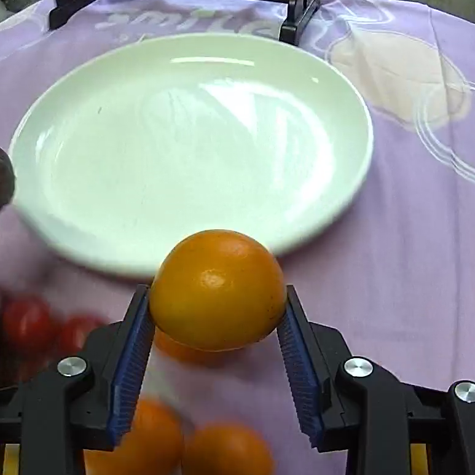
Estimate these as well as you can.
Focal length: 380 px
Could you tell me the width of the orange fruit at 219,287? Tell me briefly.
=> The orange fruit at 219,287: about 4 centimeters.
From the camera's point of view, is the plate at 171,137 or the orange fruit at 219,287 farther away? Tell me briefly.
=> the plate
